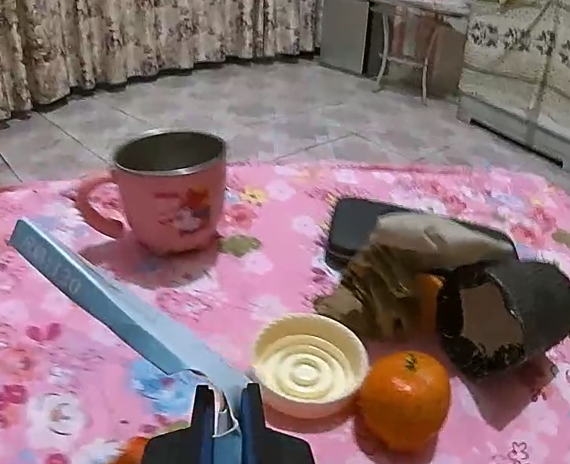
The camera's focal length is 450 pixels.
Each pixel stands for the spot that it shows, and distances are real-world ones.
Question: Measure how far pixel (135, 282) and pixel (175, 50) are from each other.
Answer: About 240.5 centimeters.

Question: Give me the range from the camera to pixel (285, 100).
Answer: About 216.1 centimeters.

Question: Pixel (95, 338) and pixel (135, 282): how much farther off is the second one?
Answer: About 4.5 centimeters.

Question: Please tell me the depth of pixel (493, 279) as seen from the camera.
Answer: About 22.0 centimeters.

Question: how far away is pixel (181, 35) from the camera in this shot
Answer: About 236.6 centimeters.

